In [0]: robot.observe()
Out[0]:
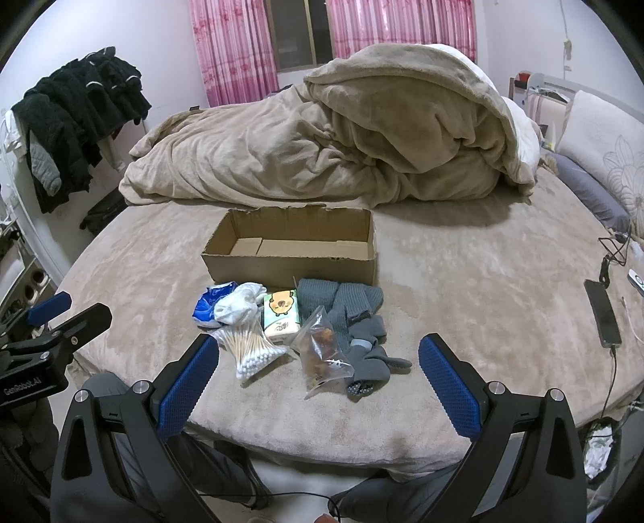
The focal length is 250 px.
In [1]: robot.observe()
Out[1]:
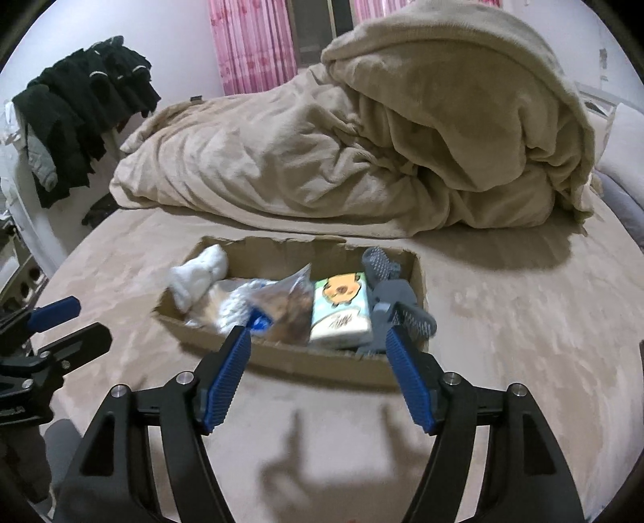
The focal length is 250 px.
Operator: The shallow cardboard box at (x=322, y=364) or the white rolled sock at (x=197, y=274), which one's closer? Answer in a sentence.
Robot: Of the white rolled sock at (x=197, y=274) and the shallow cardboard box at (x=322, y=364), the lower depth value goes to the shallow cardboard box.
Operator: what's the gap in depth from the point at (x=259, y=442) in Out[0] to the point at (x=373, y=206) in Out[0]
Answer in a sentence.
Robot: Subtracting the depth of the point at (x=259, y=442) in Out[0] from that of the point at (x=373, y=206) in Out[0] gives 277 millimeters.
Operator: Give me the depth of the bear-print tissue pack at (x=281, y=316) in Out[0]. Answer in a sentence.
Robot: The bear-print tissue pack at (x=281, y=316) in Out[0] is at a depth of 307 millimeters.
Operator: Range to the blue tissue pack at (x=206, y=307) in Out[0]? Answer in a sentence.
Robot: In camera coordinates, the blue tissue pack at (x=206, y=307) in Out[0] has a depth of 329 millimeters.
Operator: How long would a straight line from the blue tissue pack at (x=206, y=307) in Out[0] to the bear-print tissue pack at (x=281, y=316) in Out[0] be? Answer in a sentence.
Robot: The segment joining the blue tissue pack at (x=206, y=307) in Out[0] and the bear-print tissue pack at (x=281, y=316) in Out[0] has a length of 116 millimeters.
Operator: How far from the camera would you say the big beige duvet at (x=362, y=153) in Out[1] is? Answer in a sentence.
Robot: In camera coordinates, the big beige duvet at (x=362, y=153) in Out[1] has a depth of 323 millimeters.
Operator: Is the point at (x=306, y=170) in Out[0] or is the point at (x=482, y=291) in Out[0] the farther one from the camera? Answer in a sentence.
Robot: Ranking the point at (x=306, y=170) in Out[0] and the point at (x=482, y=291) in Out[0] by depth, the farther comes out as the point at (x=306, y=170) in Out[0].
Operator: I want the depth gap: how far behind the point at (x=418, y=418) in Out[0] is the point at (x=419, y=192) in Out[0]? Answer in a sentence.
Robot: Along the optical axis, the point at (x=419, y=192) in Out[0] lies beyond the point at (x=418, y=418) in Out[0] by 278 millimeters.
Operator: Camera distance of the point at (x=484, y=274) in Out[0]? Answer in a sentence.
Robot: From the lens, the point at (x=484, y=274) in Out[0] is about 346 millimeters away.
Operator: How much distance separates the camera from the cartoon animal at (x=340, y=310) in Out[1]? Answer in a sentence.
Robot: The estimated depth of the cartoon animal at (x=340, y=310) in Out[1] from the camera is 193 millimeters.
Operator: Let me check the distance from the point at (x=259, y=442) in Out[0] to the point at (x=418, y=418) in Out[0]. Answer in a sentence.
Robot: The point at (x=418, y=418) in Out[0] lies at a distance from the point at (x=259, y=442) in Out[0] of about 187 millimeters.
